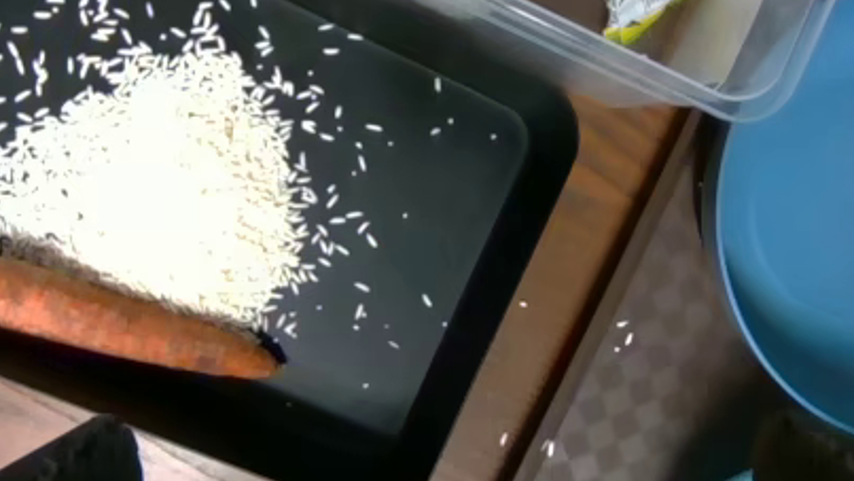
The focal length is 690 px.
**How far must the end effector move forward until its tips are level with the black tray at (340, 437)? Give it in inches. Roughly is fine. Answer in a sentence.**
For the fingertips to be even with the black tray at (340, 437), the arm must advance 6in.

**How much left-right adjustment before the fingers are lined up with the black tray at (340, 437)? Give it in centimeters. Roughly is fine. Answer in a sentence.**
To line the gripper up with the black tray at (340, 437), it needs to move 4cm left.

